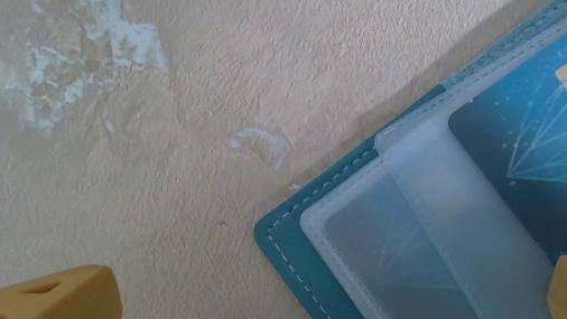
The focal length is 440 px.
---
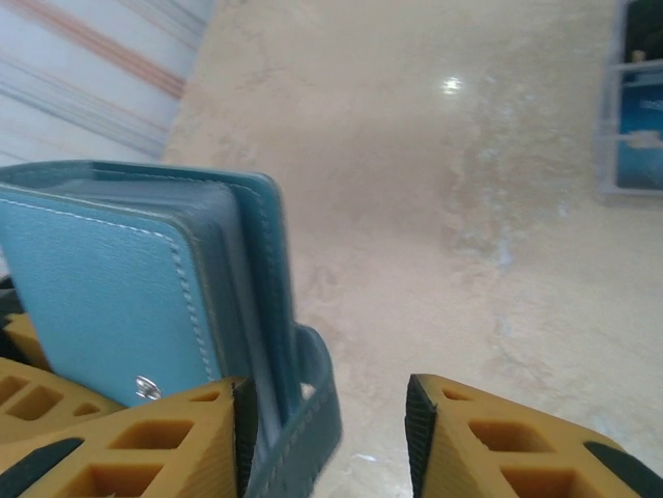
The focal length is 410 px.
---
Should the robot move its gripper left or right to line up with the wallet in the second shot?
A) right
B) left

B)

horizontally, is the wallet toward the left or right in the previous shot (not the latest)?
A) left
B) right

B)

